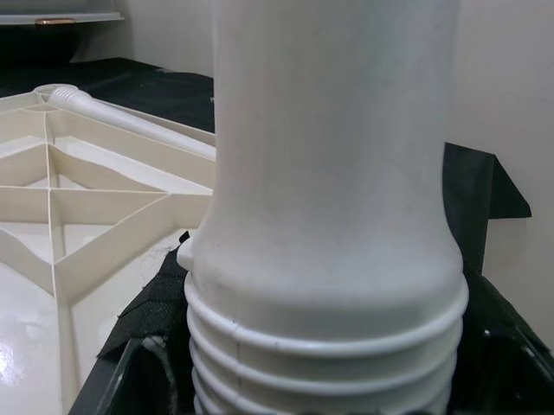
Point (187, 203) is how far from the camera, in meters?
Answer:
0.309 m
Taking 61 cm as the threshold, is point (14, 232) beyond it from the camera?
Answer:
no
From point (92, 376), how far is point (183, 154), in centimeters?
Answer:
34.6 cm
